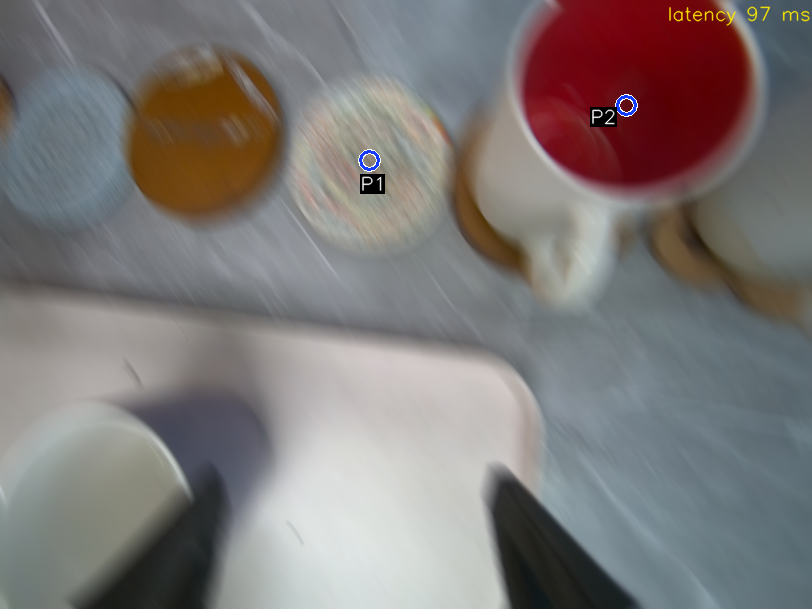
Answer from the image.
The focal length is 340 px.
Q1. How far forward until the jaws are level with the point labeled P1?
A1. 171mm.

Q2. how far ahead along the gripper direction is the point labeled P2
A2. 131mm.

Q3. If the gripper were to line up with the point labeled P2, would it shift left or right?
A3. Right.

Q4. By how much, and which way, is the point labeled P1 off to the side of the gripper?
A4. 7mm right.

